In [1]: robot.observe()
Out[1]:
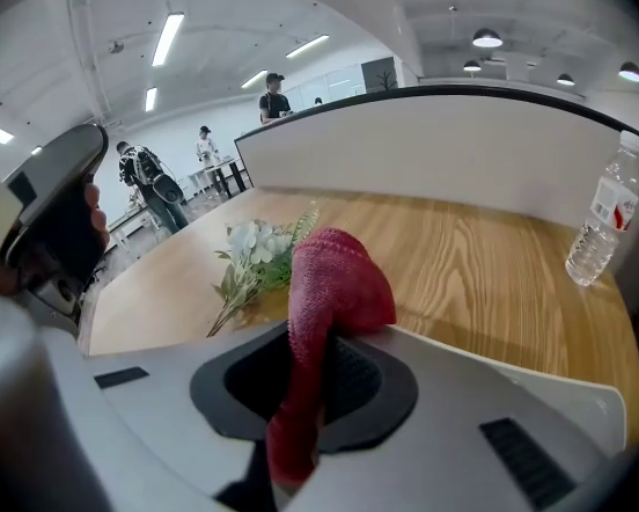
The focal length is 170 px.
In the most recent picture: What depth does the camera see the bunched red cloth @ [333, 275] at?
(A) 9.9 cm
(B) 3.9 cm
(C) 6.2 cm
(A)
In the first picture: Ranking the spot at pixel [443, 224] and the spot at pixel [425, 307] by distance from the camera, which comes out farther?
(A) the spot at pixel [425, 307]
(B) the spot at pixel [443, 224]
(B)
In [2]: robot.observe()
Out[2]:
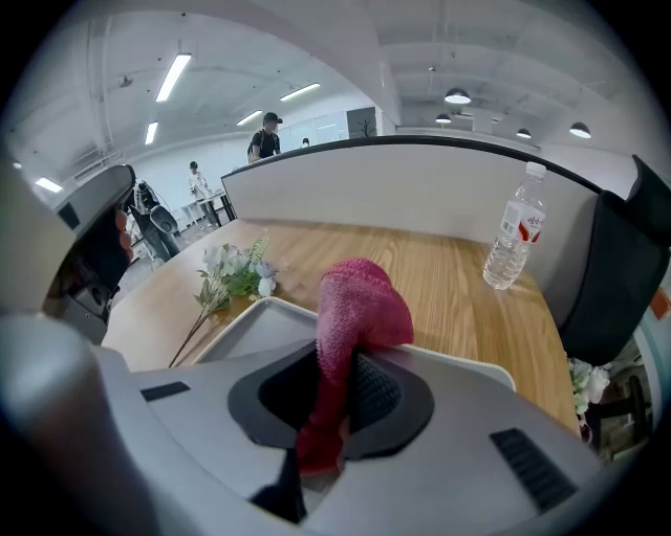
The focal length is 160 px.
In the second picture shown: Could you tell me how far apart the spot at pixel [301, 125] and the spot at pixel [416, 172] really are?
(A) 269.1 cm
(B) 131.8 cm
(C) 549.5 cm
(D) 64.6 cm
(C)
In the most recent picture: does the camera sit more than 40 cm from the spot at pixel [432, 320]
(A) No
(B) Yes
(A)
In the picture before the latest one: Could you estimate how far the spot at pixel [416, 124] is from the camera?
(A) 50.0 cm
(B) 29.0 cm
(B)
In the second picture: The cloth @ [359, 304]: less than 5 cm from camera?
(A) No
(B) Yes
(A)
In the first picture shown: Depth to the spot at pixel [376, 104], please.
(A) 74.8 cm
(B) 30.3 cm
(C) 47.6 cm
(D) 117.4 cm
(B)
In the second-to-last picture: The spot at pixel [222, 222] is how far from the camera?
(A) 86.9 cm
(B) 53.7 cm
(B)
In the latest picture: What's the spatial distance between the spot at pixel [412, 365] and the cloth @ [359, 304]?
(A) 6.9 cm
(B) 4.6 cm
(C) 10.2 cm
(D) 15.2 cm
(B)
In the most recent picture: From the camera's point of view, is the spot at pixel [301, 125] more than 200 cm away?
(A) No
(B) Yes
(B)
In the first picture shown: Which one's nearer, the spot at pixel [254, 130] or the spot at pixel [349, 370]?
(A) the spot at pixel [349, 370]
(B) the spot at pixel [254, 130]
(A)
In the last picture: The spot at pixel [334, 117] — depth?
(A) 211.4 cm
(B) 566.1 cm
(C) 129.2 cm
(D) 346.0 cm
(D)
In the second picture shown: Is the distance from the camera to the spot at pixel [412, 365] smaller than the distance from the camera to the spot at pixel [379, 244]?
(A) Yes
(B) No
(A)
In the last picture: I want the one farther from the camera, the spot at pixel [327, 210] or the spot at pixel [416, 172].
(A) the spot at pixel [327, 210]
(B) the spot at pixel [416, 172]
(A)
